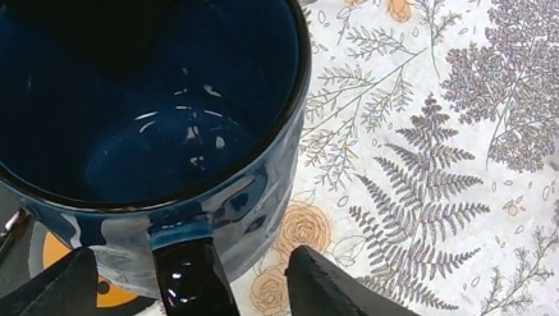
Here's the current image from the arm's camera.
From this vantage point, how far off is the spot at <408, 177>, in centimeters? Its depth is about 38.5 centimeters.
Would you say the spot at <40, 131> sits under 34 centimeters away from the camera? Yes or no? Yes
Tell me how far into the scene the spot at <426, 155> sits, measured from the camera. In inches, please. 15.5 inches from the camera.
